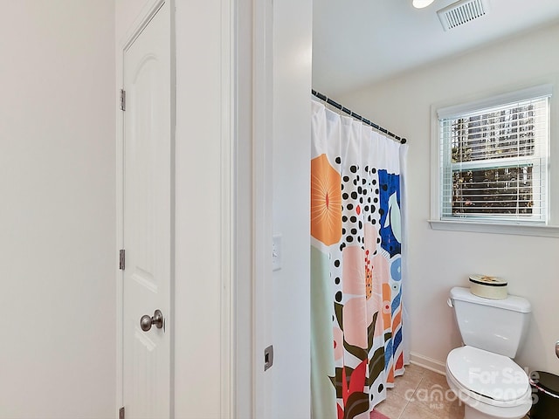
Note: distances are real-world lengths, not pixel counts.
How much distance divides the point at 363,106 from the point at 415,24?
887mm

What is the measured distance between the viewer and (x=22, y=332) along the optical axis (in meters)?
1.03

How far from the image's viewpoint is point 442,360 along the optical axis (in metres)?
2.09

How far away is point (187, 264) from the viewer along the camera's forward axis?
0.70m

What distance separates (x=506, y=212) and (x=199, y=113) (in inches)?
84.2

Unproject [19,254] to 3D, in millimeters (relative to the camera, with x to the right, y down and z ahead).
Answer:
(-966, 167, 1009)

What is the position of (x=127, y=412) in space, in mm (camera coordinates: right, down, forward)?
(-634, 850, 1136)

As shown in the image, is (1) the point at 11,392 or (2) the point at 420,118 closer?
(1) the point at 11,392

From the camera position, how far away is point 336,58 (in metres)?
1.96

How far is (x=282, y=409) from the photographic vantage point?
84 cm

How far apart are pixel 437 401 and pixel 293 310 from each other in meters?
1.67

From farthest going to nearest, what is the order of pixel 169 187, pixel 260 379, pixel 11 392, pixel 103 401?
1. pixel 103 401
2. pixel 11 392
3. pixel 169 187
4. pixel 260 379

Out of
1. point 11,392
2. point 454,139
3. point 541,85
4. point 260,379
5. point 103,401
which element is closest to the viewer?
point 260,379

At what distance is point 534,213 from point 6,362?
9.26 ft

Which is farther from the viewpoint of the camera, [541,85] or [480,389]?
[541,85]

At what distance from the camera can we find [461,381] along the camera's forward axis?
1427 millimetres

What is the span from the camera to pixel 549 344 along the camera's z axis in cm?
168

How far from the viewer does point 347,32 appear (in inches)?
66.6

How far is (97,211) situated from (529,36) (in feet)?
8.88

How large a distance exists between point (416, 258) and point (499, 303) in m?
0.61

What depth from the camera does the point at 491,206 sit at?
192 centimetres

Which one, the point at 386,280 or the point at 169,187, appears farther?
the point at 386,280

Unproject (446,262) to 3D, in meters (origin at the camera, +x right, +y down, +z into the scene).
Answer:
(1.28, 0.40, 2.07)
